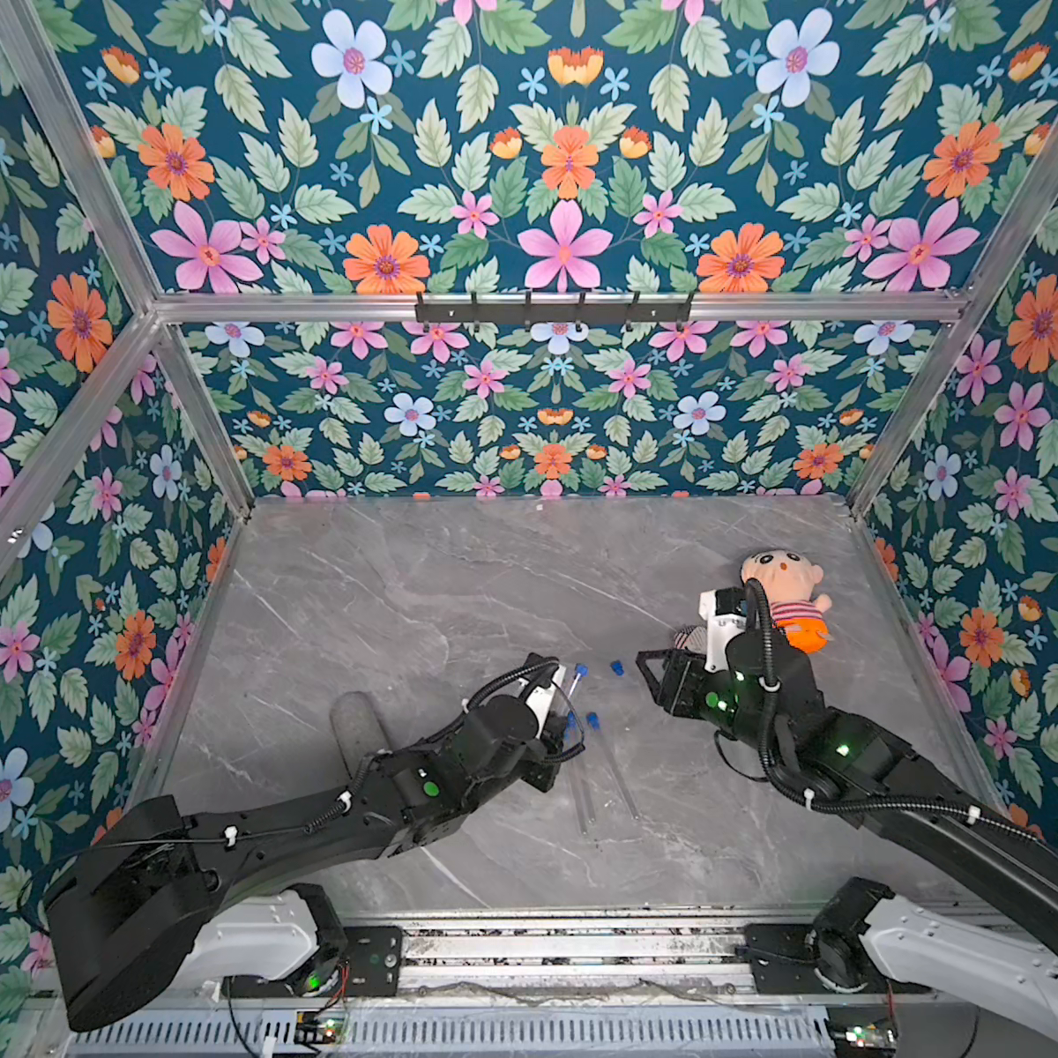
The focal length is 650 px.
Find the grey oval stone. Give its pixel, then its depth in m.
(358, 728), 0.910 m
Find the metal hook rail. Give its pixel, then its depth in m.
(475, 313), 0.942 m
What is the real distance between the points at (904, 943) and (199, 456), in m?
1.190
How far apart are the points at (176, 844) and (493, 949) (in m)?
0.454
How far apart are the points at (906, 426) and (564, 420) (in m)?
0.582
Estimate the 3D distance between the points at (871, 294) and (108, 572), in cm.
116.5
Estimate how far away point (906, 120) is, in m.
0.778
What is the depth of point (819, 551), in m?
1.157
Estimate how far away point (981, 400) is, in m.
0.954
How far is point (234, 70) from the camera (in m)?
0.736
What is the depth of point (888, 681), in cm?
99.1
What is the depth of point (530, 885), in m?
0.812
